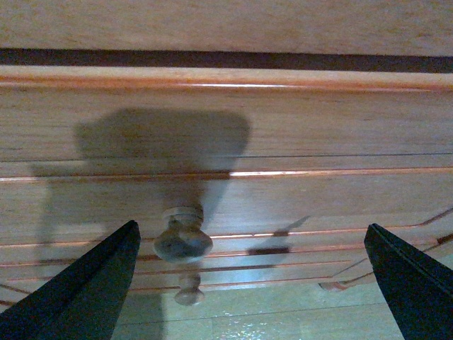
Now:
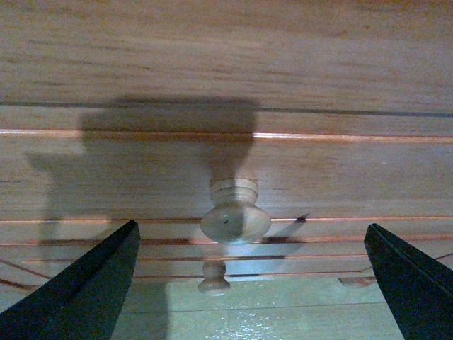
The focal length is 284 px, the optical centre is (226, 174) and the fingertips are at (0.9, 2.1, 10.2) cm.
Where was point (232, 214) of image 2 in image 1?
[174, 238]
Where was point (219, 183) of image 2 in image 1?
[168, 211]
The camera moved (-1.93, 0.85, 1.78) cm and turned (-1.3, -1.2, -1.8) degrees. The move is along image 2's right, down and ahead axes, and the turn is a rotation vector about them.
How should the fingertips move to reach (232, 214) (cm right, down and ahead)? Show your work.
In image 1: (174, 238)
Lens distortion: small
With the camera's turn undone = (174, 238) rotated by (1.3, 1.2, 1.8) degrees = (178, 229)
Parallax in x = 178 - 232 = -54 px
Pixels from centre = 178 - 226 = -48 px
Depth = (focal length × move right - pixels from centre × move ahead) / parallax = (284 × (-1.93) - (-48) × 1.78) / (-54) = (-548.12 - (-85.44)) / (-54) = -462.68 / (-54) = 8.6 cm
Right of the camera = (x - centre x) × depth / focal length = (232 - 226) × 8.6 / 284 = 0.2 cm
Down from the camera = (y - centre y) × depth / focal length = (214 - 174) × 8.6 / 284 = 1.2 cm
From the fingertips = (right, down, depth) - fingertips = (0.2, 1.2, 8.6) - (0.9, 2.1, 10.2) = (-0.7, -0.9, -1.6) cm
Would the fingertips close on that exact spot? maybe
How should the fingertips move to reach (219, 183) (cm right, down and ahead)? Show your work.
In image 1: (168, 211)
Lens distortion: small
With the camera's turn undone = (168, 211) rotated by (1.3, 1.2, 1.8) degrees = (173, 203)
Parallax in x = 173 - 219 = -46 px
Pixels from centre = 173 - 226 = -53 px
Depth = (focal length × move right - pixels from centre × move ahead) / parallax = (284 × (-1.93) - (-53) × 1.78) / (-46) = (-548.12 - (-94.34)) / (-46) = -453.78 / (-46) = 9.9 cm
Right of the camera = (x - centre x) × depth / focal length = (219 - 226) × 9.9 / 284 = -0.2 cm
Down from the camera = (y - centre y) × depth / focal length = (183 - 174) × 9.9 / 284 = 0.3 cm
From the fingertips = (right, down, depth) - fingertips = (-0.2, 0.3, 9.9) - (0.9, 2.1, 10.2) = (-1.1, -1.8, -0.3) cm
Would the fingertips close on that exact spot? maybe
